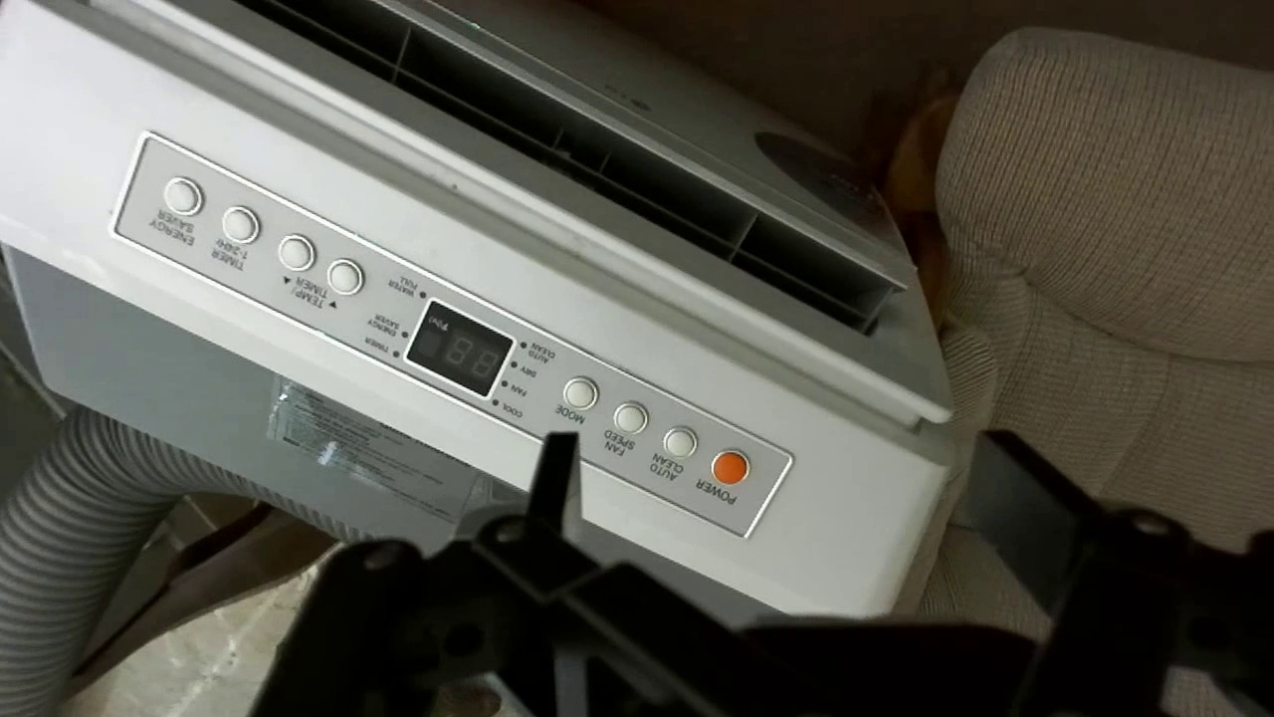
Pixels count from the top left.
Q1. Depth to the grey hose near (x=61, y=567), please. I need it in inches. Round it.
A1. 27 inches

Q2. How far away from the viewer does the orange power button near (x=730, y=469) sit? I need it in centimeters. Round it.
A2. 34 centimeters

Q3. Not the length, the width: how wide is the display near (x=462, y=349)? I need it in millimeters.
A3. 40 millimeters

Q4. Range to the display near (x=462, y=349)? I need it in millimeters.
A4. 325 millimeters

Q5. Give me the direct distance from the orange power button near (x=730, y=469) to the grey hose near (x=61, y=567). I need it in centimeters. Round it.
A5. 71 centimeters

